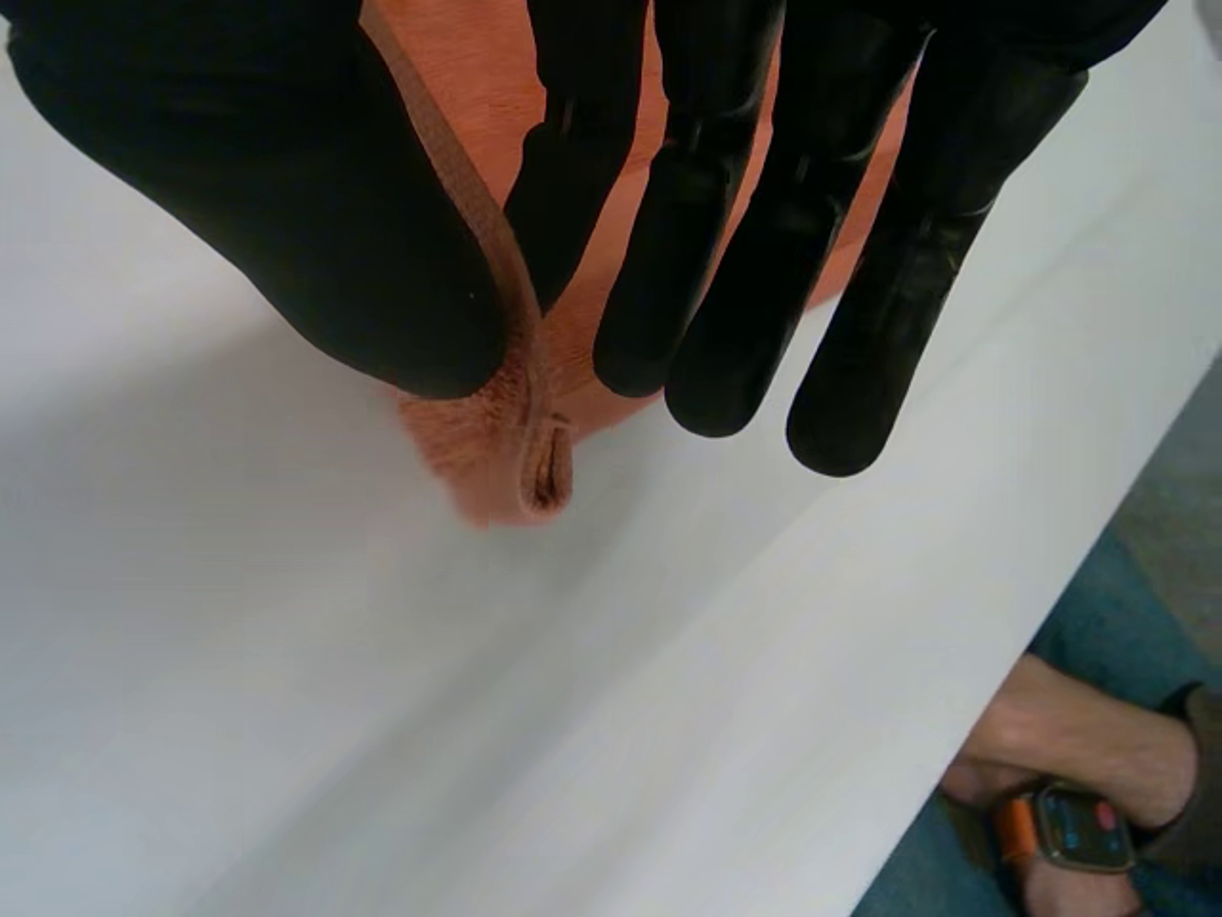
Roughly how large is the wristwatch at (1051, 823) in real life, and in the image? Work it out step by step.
True size ≈ 7.0 cm
Edges: (993, 817), (1130, 832)
Size in the image = √((1130 - 993)² + (832 - 817)²) = 138 px
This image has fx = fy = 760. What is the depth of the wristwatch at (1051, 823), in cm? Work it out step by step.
Depth = focal length · true size / size in the image = 760 · 7.0 / 138 = 38.6 cm
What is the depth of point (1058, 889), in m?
0.39
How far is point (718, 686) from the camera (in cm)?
26.2
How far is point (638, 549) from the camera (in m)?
0.25
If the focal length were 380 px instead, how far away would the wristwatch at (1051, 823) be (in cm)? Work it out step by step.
Depth = focal length · true size / size in the image = 380 · 7.0 / 138 = 19.3 cm
